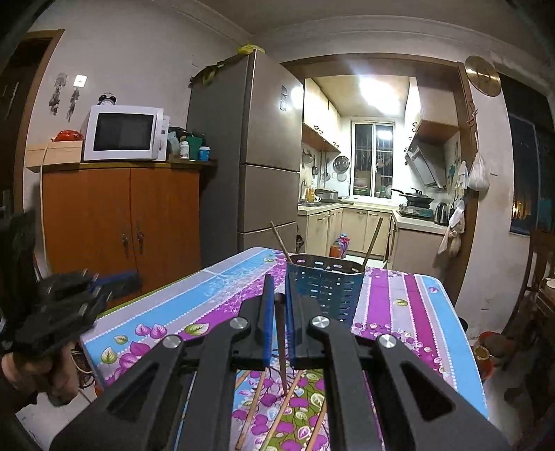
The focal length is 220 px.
Estimate the camera's range to pixel x=368, y=124. Measure in meters.
3.232

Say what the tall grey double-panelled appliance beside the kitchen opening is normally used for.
Keeping food cold

how much deeper in the frame is pixel x=414, y=229 than pixel x=135, y=103
Measure in meters.
0.531

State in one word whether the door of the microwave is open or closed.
Closed

Roughly how much farther back than the spot at pixel x=324, y=289 is pixel x=454, y=235 (meters)?
0.765

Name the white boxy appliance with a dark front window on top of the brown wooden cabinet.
A microwave oven

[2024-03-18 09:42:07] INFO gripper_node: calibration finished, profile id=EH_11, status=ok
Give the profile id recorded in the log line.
EH_11

